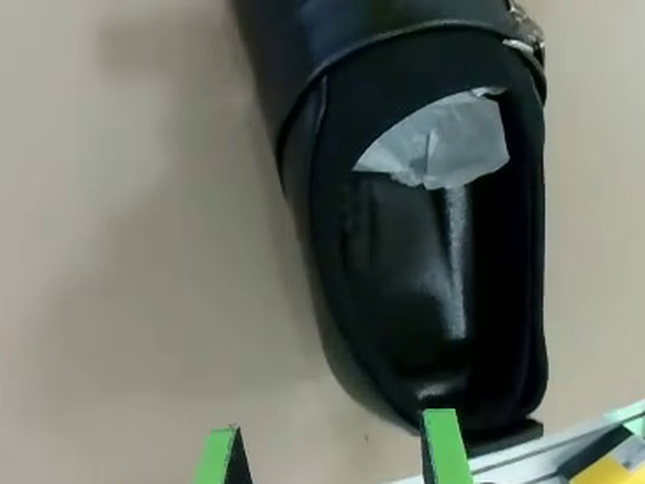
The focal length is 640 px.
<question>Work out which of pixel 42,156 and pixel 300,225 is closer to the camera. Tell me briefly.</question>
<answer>Pixel 300,225.</answer>
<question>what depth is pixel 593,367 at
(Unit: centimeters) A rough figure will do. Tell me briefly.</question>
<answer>Estimated at 30 cm.</answer>
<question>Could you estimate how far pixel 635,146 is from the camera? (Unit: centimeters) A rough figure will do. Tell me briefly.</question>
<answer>Looks like 27 cm.</answer>
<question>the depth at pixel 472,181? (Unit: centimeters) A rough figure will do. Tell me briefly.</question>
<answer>Approximately 17 cm.</answer>
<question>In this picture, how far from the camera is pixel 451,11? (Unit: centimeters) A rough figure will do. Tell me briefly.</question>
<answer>The camera is 15 cm from pixel 451,11.</answer>
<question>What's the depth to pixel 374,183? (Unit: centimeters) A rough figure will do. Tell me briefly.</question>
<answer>16 cm from the camera.</answer>
